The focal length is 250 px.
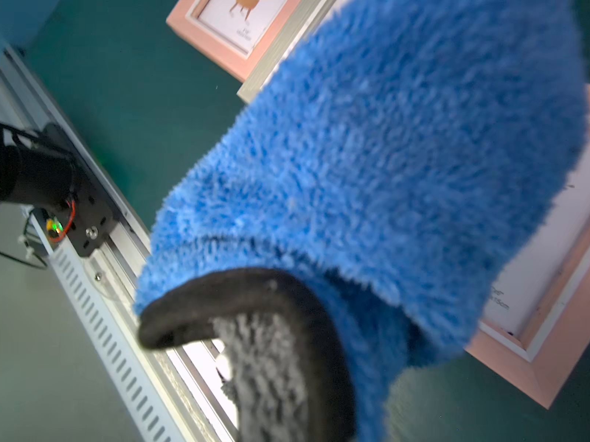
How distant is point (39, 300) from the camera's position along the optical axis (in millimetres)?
334

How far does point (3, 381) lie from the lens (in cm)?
33.2

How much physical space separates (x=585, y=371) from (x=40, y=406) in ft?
1.79

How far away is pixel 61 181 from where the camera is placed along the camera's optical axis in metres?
0.30

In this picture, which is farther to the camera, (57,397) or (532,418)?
(57,397)

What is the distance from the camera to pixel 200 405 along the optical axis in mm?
248

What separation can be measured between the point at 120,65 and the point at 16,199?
0.20m

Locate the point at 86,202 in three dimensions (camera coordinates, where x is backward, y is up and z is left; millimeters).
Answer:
(-313, 22, 264)

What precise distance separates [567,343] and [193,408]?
316 millimetres

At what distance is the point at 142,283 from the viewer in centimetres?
6.6

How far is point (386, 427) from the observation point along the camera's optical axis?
197 millimetres

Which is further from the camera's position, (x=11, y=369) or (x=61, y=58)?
(x=61, y=58)

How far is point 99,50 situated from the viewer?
360mm

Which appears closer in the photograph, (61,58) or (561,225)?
(561,225)

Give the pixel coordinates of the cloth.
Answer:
[384,172]

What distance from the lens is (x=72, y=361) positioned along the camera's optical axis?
303 millimetres

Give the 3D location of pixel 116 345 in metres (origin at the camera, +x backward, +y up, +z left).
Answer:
(-0.287, -0.134, 0.206)

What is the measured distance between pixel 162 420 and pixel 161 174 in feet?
0.82
